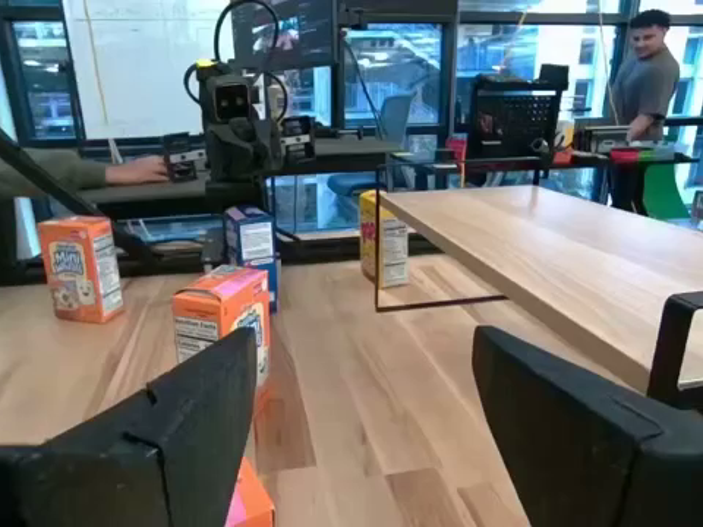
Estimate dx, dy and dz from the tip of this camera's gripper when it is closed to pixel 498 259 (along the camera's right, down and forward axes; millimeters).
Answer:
(93, -21, 214)

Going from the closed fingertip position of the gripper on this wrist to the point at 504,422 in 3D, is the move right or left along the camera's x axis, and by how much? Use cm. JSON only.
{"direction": "right", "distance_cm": 2.4}

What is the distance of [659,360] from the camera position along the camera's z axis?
7.26 inches

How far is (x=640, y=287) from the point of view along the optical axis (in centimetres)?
27.6

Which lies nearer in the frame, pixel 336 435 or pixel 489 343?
pixel 489 343

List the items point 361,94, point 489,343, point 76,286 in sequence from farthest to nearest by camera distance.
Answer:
point 361,94 → point 76,286 → point 489,343

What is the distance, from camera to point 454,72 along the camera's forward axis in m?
3.66

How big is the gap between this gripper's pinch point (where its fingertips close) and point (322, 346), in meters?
0.41

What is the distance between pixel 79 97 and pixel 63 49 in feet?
1.38

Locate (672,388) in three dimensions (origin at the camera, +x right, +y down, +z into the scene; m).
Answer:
(0.121, 0.047, 0.184)

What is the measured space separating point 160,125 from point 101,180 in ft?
7.40

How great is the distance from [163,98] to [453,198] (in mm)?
3025

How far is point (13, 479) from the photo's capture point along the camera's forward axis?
0.114 ft

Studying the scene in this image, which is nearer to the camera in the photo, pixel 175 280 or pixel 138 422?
pixel 138 422

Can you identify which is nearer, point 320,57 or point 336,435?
point 336,435

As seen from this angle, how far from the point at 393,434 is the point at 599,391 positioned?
12.76 inches

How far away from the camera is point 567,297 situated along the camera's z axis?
263 mm

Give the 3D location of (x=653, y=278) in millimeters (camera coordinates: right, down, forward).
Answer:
(178, 9, 288)

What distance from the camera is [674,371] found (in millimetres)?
182

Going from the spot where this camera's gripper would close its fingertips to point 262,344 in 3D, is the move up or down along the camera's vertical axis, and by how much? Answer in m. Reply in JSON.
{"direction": "down", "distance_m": 0.049}

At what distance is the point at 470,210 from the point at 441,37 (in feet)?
11.77

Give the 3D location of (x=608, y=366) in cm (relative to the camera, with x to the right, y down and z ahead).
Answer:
(11.2, 4.5, 21.2)

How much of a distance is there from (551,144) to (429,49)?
1624mm

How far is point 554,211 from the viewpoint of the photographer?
45.9cm

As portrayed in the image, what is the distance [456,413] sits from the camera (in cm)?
40.3

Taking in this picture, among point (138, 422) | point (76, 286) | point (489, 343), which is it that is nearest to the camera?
point (138, 422)

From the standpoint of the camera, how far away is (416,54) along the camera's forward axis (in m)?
3.60
